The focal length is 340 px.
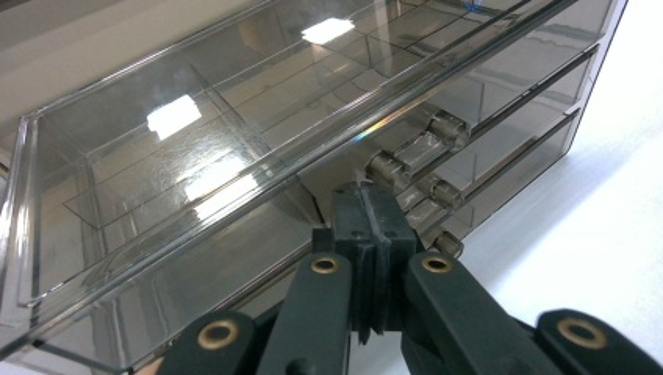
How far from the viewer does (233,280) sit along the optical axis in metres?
0.092

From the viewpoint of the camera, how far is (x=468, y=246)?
0.176m

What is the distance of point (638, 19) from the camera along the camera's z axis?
0.275 meters

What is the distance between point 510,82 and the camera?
0.127 meters

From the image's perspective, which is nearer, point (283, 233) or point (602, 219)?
point (283, 233)

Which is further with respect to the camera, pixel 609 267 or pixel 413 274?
pixel 609 267

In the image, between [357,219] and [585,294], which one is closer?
[357,219]

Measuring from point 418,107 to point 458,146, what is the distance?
0.019m

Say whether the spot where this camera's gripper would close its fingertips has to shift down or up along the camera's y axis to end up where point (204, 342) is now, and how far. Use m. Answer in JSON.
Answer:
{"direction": "down", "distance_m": 0.018}

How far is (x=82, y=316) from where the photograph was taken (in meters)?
0.077

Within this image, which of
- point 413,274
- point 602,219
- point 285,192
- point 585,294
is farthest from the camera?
point 602,219

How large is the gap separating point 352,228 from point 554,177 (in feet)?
0.547

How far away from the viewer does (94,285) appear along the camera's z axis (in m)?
0.078

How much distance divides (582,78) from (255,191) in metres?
0.164

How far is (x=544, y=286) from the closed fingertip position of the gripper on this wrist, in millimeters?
105

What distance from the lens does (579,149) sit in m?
0.201

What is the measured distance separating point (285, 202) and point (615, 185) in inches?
7.35

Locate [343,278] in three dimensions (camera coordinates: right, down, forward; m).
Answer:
(0.003, 0.018, 0.065)

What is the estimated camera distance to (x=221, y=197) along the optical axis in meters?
0.087

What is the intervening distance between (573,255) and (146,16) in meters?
1.151

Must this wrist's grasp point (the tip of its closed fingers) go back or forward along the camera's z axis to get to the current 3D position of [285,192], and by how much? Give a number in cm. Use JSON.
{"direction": "back", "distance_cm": 2.1}

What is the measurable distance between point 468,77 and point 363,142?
45 mm

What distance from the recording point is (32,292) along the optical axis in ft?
0.269

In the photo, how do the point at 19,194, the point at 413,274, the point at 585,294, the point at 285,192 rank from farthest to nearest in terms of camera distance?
the point at 585,294
the point at 19,194
the point at 285,192
the point at 413,274

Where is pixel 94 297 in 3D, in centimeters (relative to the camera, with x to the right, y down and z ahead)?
(-5.4, 2.5, 7.6)

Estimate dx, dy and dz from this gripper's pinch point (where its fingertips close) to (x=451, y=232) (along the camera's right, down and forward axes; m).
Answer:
(0.048, 0.015, 0.051)

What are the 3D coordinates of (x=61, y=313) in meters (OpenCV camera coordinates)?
(-0.060, 0.028, 0.075)
